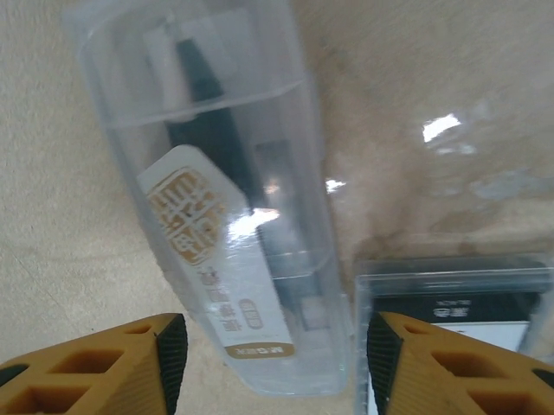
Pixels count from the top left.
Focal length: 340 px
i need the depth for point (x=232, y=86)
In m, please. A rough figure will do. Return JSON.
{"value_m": 0.07}

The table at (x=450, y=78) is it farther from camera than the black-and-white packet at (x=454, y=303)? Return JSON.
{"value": false}

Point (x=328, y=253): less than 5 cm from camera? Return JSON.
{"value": false}

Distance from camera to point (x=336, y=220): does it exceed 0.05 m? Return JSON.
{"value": true}

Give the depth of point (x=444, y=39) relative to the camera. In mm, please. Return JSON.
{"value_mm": 69}

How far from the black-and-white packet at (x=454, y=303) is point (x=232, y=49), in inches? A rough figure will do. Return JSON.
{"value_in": 4}

